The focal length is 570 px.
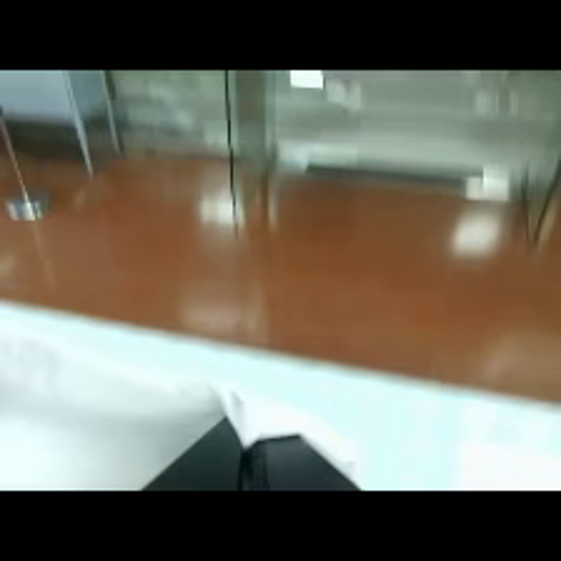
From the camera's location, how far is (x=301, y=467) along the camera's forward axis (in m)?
0.144

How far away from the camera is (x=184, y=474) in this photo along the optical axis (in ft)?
0.455

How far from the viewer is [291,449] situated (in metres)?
0.156

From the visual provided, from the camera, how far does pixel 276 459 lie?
15.1 centimetres

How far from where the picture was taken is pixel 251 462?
0.184 m

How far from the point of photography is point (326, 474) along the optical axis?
139mm
